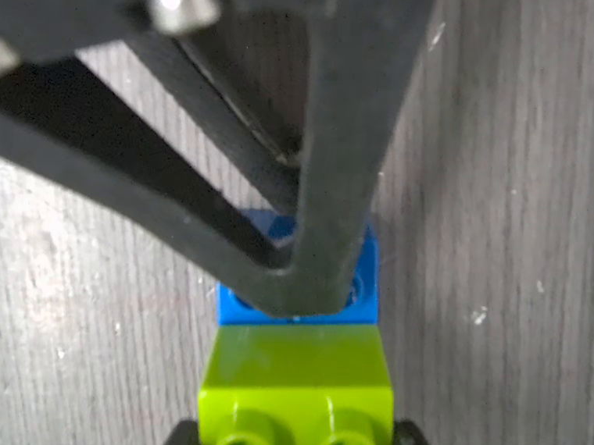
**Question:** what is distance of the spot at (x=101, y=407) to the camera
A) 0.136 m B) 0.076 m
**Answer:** A

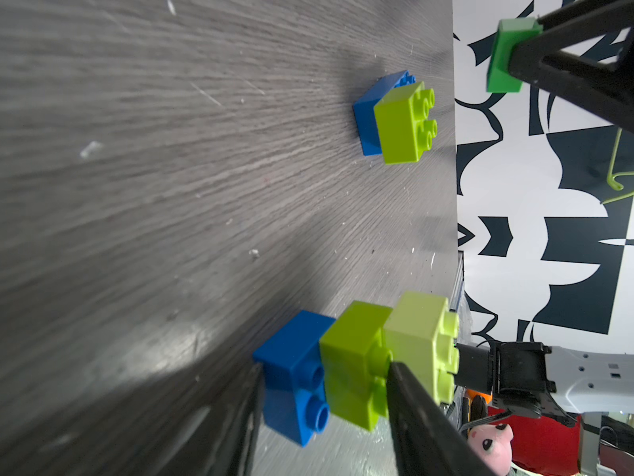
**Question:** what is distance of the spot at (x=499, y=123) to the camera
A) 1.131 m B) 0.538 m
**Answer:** B

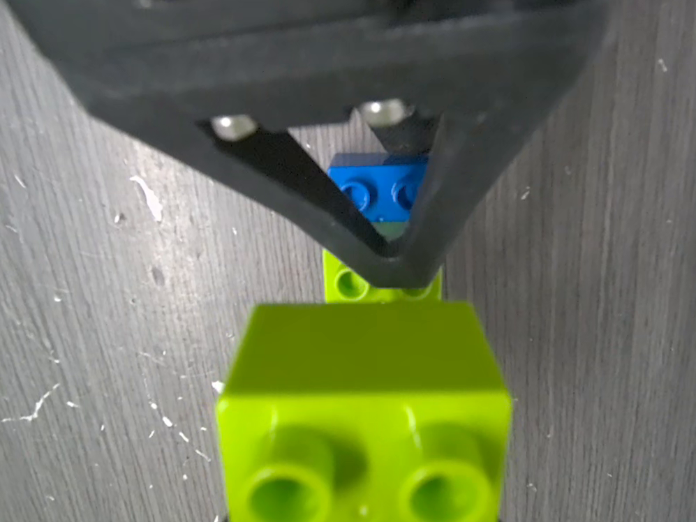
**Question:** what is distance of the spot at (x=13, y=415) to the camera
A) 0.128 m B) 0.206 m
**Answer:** B

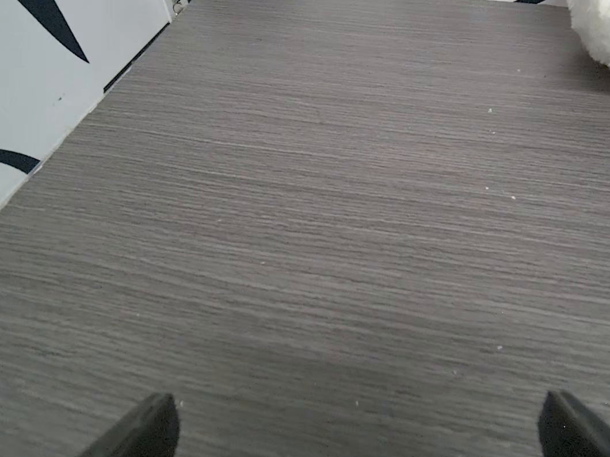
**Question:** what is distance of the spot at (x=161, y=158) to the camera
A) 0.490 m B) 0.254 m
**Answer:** B

